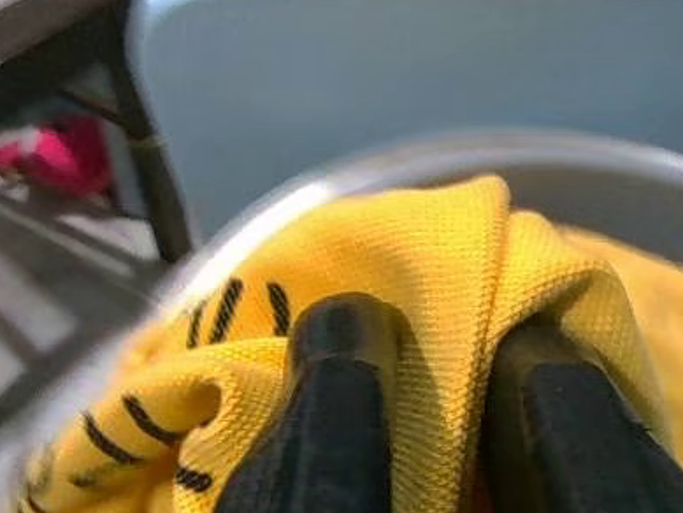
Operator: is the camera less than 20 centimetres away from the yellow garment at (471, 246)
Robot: Yes
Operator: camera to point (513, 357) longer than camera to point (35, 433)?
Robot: No
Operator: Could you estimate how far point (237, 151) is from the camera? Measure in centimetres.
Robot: 37.5
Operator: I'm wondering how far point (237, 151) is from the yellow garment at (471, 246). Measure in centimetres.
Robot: 29.7
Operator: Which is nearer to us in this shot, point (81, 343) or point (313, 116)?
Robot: point (313, 116)
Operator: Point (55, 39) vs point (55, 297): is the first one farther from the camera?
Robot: No
